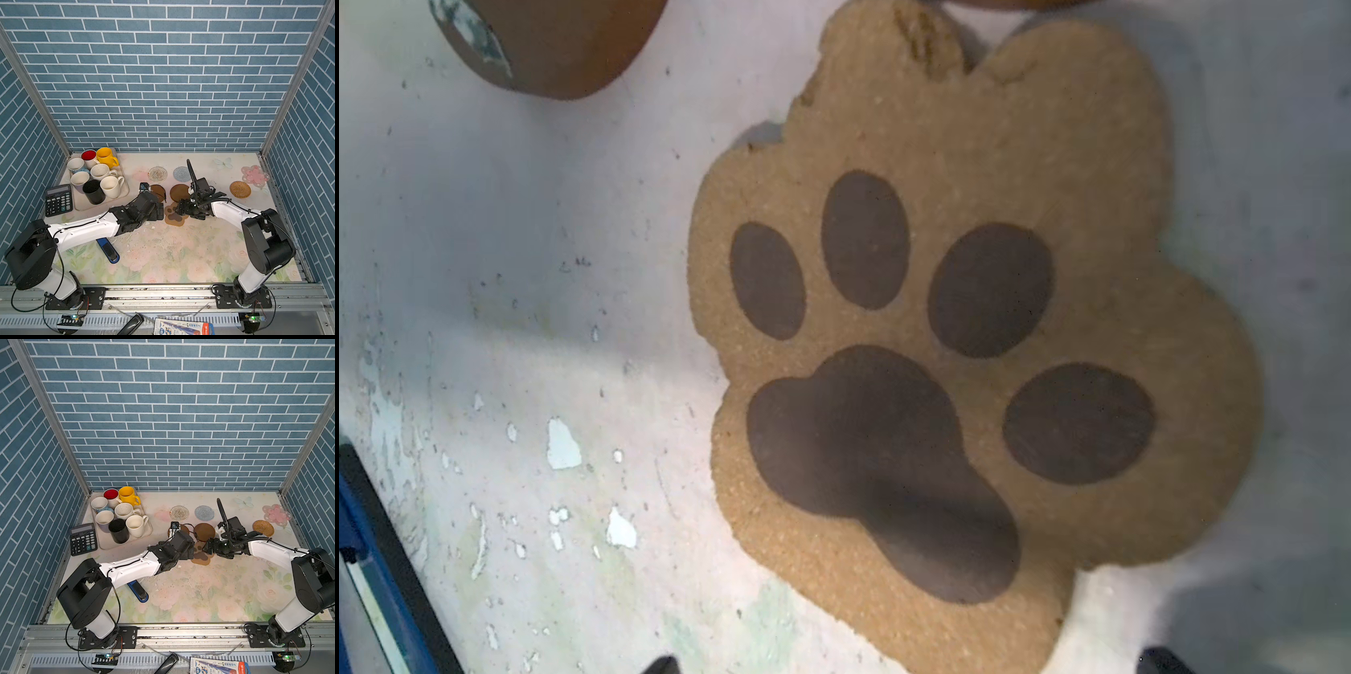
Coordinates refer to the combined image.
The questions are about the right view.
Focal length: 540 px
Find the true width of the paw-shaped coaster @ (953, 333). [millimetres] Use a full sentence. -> From the image, the width of the paw-shaped coaster @ (953, 333) is estimated at 109mm.
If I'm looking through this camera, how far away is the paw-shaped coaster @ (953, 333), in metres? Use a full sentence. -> From the lens, the paw-shaped coaster @ (953, 333) is about 0.102m away.
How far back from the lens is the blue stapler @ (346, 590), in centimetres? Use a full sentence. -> The estimated depth of the blue stapler @ (346, 590) from the camera is 26.1cm.
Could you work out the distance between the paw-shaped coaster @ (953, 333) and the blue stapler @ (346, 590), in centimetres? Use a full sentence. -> The blue stapler @ (346, 590) lies at a distance from the paw-shaped coaster @ (953, 333) of about 33.7cm.
